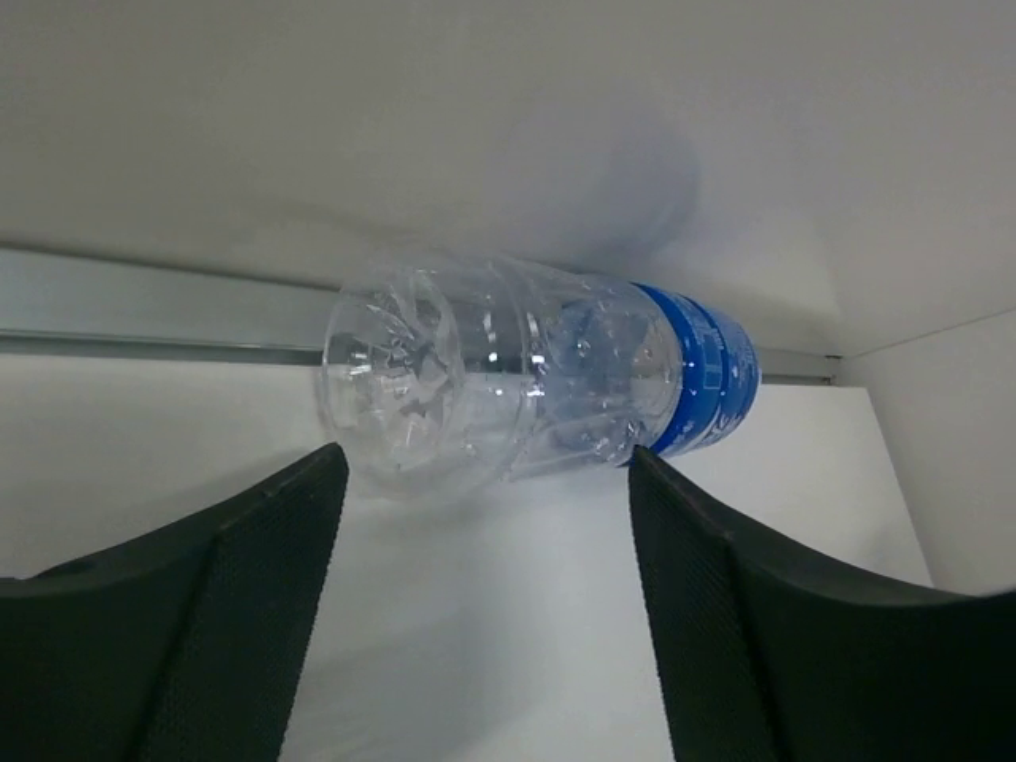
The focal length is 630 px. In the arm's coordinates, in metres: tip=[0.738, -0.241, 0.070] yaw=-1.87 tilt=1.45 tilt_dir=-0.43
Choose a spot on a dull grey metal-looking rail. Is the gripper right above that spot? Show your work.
Dull grey metal-looking rail: at (143, 302)
Going straight down, the gripper lands at: (383, 496)
Gap right in the picture ≈ -0.071 m
Gap up in the picture ≈ 0.030 m
Picture right, in the arm's axes = (cos(yaw), sin(yaw)) = (cos(-1.87), sin(-1.87)) = (-0.295, -0.956)
Picture up, in the arm's axes = (-sin(yaw), cos(yaw)) = (0.956, -0.295)
Move = gap right × picture right + gap up × picture up = -0.071 × (-0.295, -0.956) + 0.030 × (0.956, -0.295) = (0.050, 0.059) m
Target = tip + move = (0.738, -0.241) + (0.050, 0.059) = (0.788, -0.182) m
Distance to move = √(0.050² + 0.059²) = 0.077 m
Lined up (within 0.02 m)? 0.077 ≥ 0.02, so no
